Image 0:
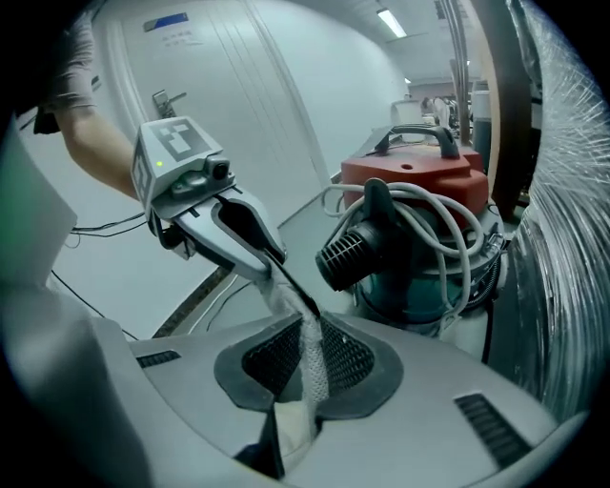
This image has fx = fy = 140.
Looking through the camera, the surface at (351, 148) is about 137.3 centimetres away.
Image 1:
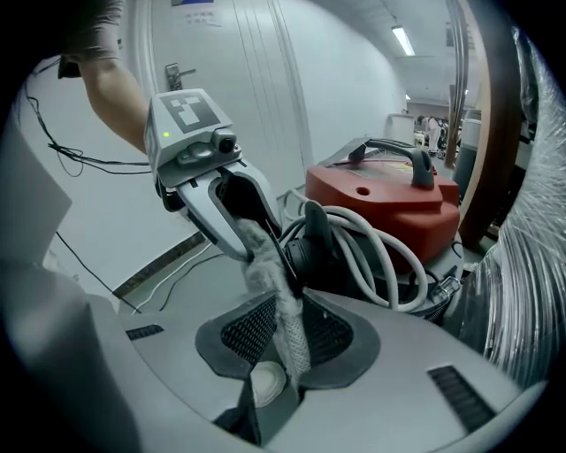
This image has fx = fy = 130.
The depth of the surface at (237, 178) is 15.0 centimetres.
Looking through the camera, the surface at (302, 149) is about 106.2 centimetres away.
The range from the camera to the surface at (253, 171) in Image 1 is 16.5 centimetres.
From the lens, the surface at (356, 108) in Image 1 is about 124.2 centimetres away.
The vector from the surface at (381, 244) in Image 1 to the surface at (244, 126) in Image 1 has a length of 98.6 centimetres.
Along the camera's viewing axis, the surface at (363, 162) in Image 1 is 18.2 centimetres out.
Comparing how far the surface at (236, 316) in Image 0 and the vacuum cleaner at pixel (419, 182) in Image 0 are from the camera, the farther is the surface at (236, 316) in Image 0.
